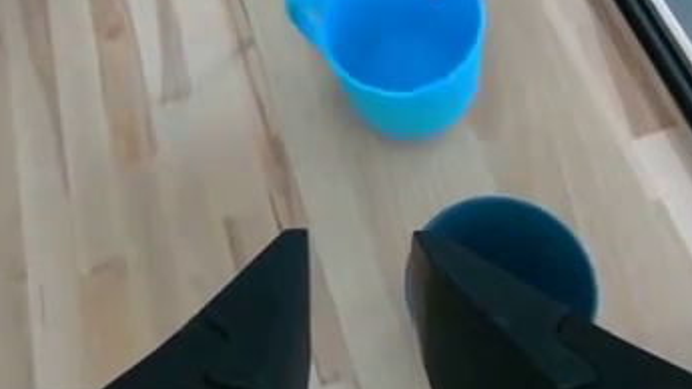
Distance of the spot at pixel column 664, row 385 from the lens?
Around 0.065 meters.
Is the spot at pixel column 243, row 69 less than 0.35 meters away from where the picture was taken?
No.
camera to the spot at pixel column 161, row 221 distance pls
Around 0.572 meters.
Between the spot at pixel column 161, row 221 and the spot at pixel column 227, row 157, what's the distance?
Around 0.082 meters.
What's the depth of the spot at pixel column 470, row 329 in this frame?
Around 0.084 meters.
